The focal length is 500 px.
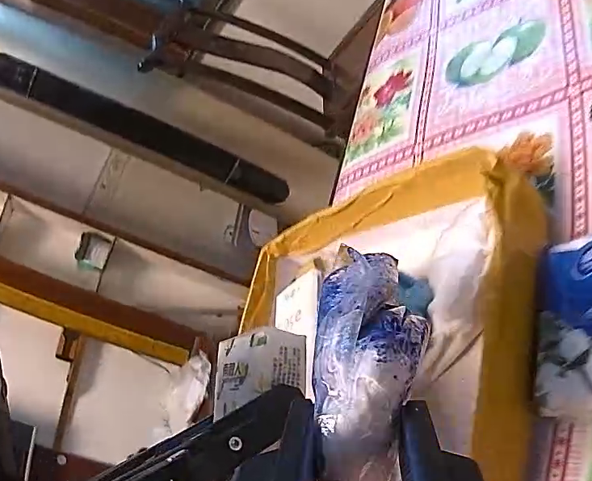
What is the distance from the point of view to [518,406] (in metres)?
0.171

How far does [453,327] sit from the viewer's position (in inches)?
8.25

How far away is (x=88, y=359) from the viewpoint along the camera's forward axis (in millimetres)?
1902

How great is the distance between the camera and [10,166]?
188.9cm

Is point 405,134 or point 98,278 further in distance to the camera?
point 98,278

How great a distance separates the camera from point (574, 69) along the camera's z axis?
0.243m

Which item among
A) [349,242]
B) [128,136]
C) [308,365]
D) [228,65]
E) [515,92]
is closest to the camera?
[308,365]

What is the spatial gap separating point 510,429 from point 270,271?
0.253 meters

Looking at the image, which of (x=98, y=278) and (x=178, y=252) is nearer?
(x=98, y=278)

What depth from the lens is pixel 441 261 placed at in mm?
232

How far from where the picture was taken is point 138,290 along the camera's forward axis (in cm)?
204.4

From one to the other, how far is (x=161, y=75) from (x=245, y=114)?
1.287 ft

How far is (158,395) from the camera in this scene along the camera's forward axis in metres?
2.013

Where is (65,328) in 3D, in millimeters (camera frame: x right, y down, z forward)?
(-950, 334, 1852)

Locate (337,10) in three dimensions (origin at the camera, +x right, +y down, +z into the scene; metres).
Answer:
(0.125, -0.790, 1.574)

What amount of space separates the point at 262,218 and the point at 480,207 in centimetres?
217.5

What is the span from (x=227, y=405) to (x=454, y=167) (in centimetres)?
16.2

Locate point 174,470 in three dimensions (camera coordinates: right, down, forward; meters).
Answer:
(-0.038, 0.068, 0.136)

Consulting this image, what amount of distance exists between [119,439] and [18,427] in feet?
1.490

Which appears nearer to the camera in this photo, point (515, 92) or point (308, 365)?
point (308, 365)

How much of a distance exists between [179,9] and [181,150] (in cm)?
64.6

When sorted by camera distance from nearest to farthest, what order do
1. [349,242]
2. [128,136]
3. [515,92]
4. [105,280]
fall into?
[515,92], [349,242], [128,136], [105,280]

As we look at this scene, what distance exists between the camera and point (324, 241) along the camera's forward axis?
1.176 feet
